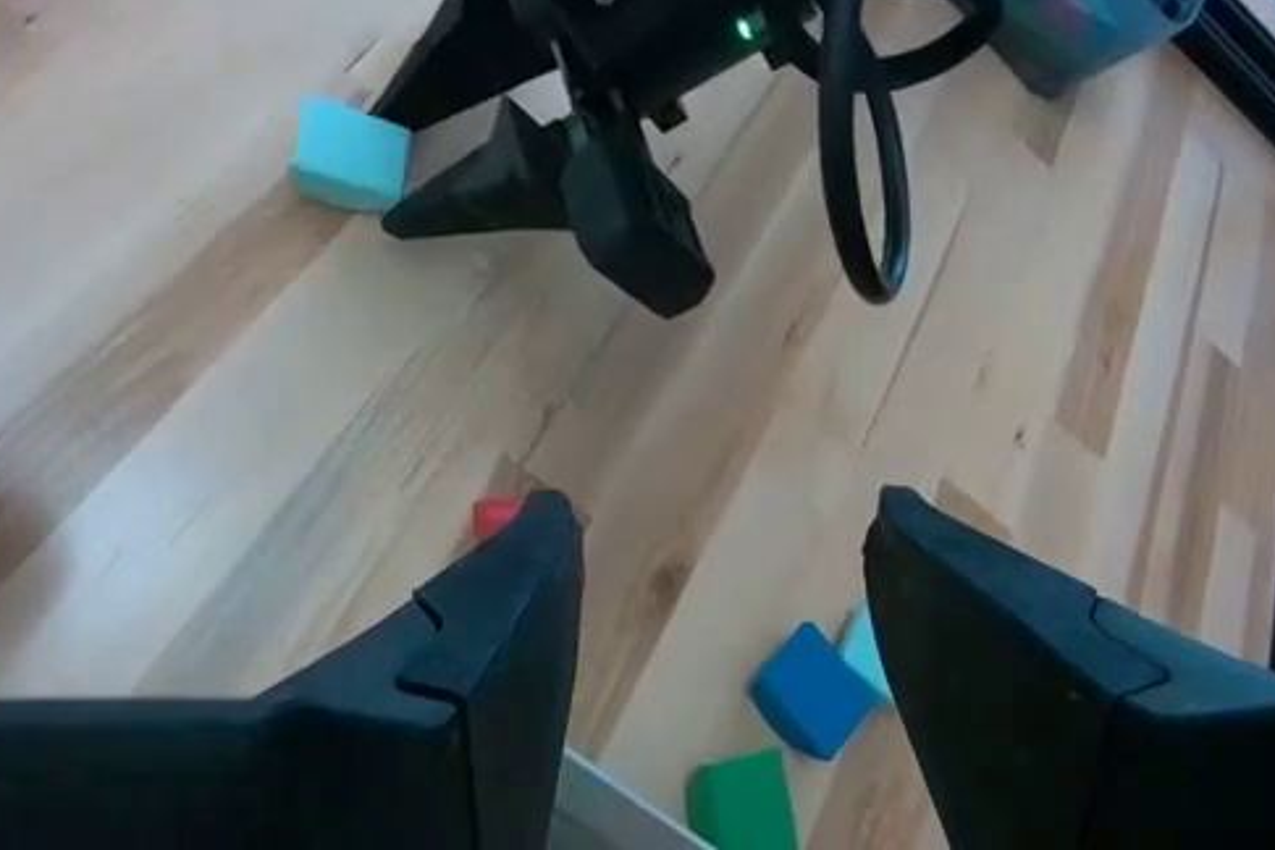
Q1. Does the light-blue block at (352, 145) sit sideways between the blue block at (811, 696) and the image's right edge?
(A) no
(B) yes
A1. (A)

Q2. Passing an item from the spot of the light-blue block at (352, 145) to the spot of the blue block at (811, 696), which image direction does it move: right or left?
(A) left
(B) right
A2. (B)

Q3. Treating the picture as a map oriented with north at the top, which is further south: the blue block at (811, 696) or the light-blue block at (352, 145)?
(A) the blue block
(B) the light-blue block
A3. (A)

